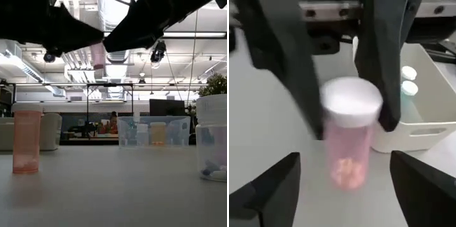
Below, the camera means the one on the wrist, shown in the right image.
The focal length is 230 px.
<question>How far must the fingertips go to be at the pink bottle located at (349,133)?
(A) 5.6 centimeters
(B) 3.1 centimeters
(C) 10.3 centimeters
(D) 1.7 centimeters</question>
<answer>D</answer>
